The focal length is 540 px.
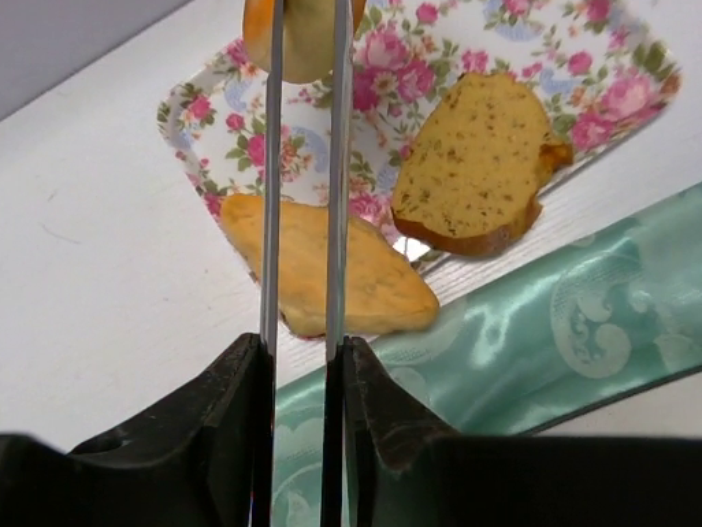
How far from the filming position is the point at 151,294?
1.275 ft

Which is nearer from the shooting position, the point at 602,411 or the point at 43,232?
the point at 602,411

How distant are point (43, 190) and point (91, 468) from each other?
43.9cm

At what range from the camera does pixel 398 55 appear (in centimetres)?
37.9

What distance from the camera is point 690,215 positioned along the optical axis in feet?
1.09

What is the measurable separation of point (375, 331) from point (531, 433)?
0.12m

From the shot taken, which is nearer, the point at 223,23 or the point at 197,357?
the point at 197,357

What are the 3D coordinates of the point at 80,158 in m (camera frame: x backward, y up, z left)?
(-0.410, 0.082, 0.211)

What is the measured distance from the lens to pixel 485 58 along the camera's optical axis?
14.59 inches

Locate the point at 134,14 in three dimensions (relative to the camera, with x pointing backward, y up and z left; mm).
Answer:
(-407, 190, 165)

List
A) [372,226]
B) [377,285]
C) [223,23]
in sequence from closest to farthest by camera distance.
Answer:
[377,285]
[372,226]
[223,23]

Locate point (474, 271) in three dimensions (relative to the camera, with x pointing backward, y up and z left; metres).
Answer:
(-0.356, -0.006, -0.080)

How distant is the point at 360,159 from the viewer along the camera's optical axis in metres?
0.38

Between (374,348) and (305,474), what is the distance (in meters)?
0.10

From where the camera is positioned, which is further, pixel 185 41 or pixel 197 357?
pixel 185 41

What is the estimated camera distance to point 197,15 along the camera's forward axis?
407 millimetres

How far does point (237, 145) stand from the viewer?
389 mm

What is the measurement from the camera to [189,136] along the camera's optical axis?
39.5cm

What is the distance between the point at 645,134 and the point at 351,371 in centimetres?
32.1

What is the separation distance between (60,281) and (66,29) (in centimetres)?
18.7

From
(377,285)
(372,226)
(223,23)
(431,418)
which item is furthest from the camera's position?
(223,23)

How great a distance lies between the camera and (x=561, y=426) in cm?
32.3

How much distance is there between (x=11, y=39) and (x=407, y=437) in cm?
42.9
